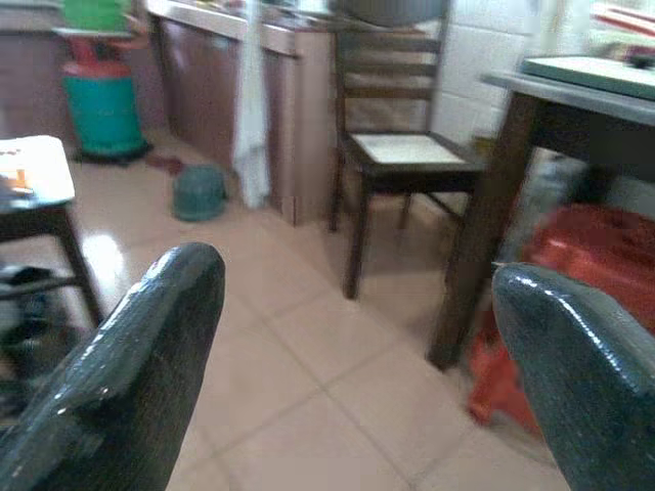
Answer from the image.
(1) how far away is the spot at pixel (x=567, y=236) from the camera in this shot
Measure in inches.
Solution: Depth: 32.5 in.
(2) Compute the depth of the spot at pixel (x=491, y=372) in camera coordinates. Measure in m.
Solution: About 0.907 m.
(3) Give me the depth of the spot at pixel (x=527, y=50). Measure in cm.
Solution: The depth is 124.2 cm.
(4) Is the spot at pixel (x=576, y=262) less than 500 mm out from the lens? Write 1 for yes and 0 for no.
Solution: 0
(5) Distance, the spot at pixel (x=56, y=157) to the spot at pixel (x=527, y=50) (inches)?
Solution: I get 51.7 in.
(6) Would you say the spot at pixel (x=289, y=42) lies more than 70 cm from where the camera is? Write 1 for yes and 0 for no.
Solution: 1
